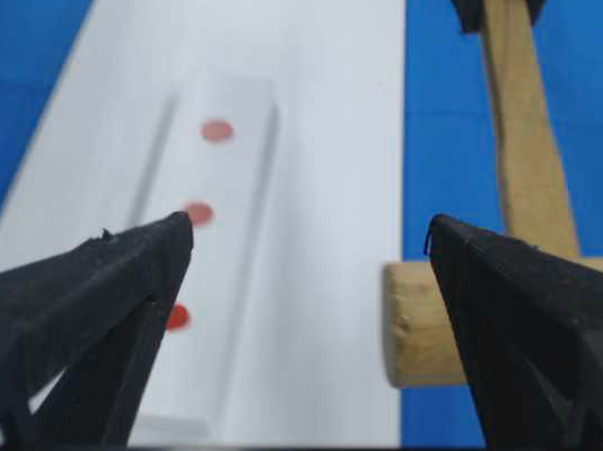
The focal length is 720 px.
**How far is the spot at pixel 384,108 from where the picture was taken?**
Estimated at 446 mm.

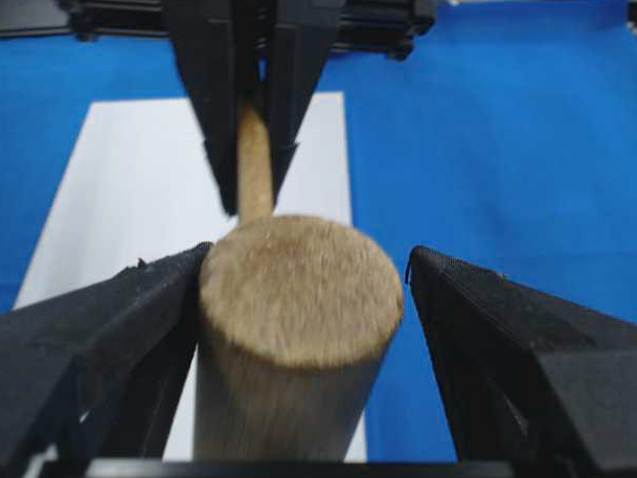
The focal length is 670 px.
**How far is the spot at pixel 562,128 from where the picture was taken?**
Estimated at 531 mm.

